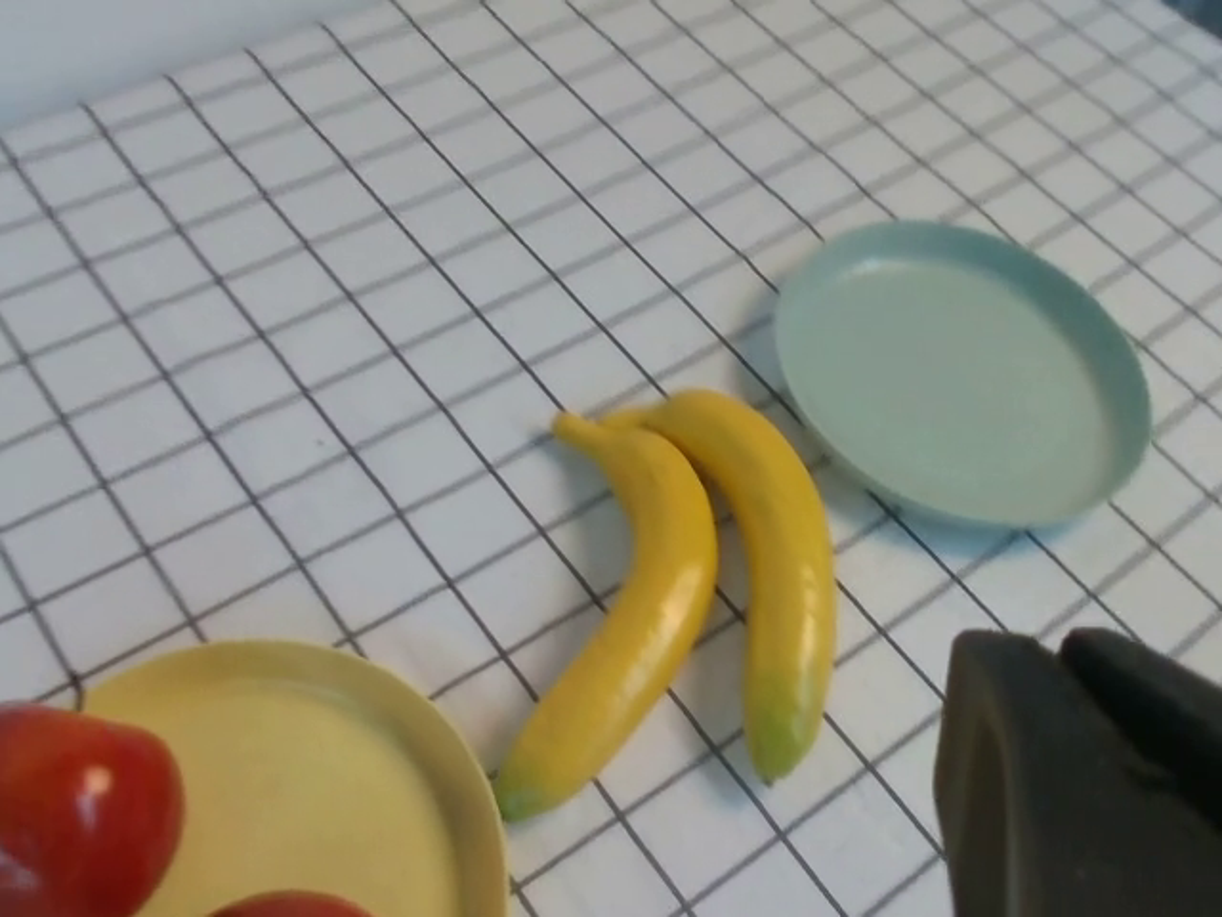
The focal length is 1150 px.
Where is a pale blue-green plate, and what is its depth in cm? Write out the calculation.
Location: (974, 386)
Opposite edges: (775, 318), (1150, 432)
Apparent span = √((1150 - 775)² + (432 - 318)²) = 392 px
Actual span ≈ 17.9 cm
Distance from the camera = focal length × actual span / apparent span = 1150 × 17.9 / 392 = 52.5 cm
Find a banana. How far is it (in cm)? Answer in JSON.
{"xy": [732, 444], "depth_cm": 47.6}
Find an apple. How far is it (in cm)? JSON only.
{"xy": [90, 784], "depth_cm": 34.4}
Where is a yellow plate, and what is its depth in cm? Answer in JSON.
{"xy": [329, 782], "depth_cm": 43.2}
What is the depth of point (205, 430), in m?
0.516
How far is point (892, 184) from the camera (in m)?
0.625
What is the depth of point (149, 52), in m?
0.629
